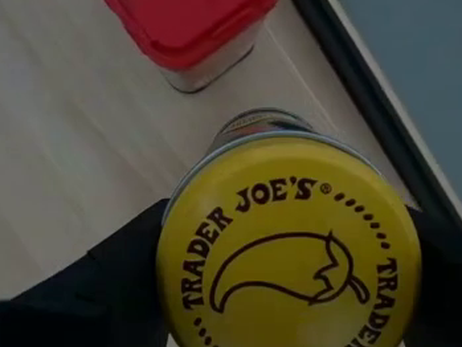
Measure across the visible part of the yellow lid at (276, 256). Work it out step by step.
Real size ~ 4.5 cm
Opposite edges: (158, 256), (420, 256)
Size in the image = 420 - 158 = 262 px
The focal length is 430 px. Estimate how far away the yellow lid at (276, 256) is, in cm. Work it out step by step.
Depth = focal length * real size / size in the image = 430 * 4.5 / 262 = 7.4 cm
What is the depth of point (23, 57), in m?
0.202
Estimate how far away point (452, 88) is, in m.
1.161
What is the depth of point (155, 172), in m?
0.206
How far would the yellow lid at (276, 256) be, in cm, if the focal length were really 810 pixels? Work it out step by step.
Depth = focal length * real size / size in the image = 810 * 4.5 / 262 = 13.9 cm
